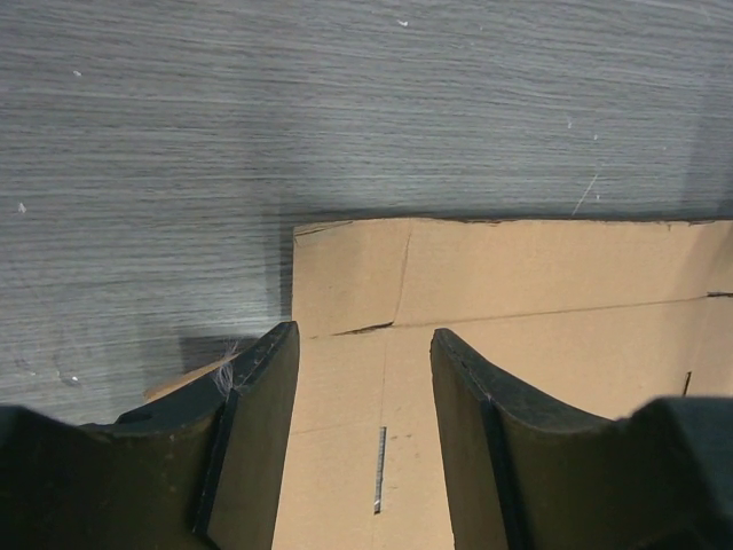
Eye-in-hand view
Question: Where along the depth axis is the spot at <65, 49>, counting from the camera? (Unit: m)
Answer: 0.159 m

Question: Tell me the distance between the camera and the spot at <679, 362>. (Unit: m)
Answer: 0.329 m

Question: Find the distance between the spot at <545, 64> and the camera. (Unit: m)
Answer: 0.230 m

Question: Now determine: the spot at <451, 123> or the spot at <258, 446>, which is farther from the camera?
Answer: The spot at <451, 123>

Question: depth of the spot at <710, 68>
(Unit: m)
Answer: 0.271 m

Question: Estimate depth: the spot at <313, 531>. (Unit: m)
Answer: 0.255 m

